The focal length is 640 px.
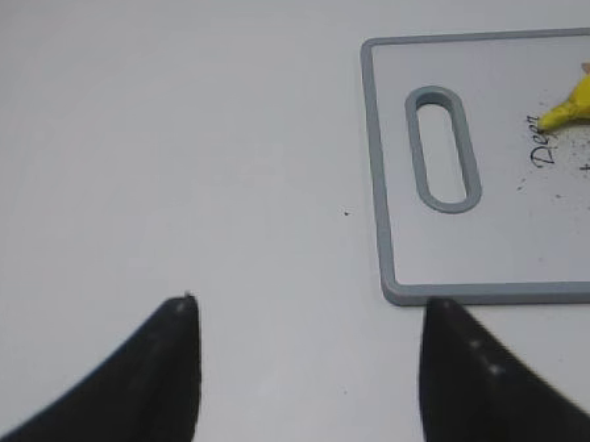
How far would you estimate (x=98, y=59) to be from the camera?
1.670 feet

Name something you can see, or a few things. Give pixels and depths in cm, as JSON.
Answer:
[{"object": "cutting board", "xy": [381, 209], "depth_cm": 40.5}]

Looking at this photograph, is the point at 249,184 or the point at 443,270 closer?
the point at 443,270

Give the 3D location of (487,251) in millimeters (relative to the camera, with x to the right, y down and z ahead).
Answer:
(113, 18, 382)

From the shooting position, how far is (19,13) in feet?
1.80

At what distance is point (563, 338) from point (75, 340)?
0.27 meters

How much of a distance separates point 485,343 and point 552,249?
30.6cm

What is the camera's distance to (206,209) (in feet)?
1.37

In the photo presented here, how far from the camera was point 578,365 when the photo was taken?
0.35 metres

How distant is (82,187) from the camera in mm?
435

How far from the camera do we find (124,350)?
0.10 metres

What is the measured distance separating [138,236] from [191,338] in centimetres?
30.8

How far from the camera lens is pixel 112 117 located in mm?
471

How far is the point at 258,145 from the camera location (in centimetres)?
44.8

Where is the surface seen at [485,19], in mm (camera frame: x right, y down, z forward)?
(153, -163, 511)

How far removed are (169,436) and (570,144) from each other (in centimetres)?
38.8

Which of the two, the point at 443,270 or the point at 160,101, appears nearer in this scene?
the point at 443,270

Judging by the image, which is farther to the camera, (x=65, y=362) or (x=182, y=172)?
(x=182, y=172)
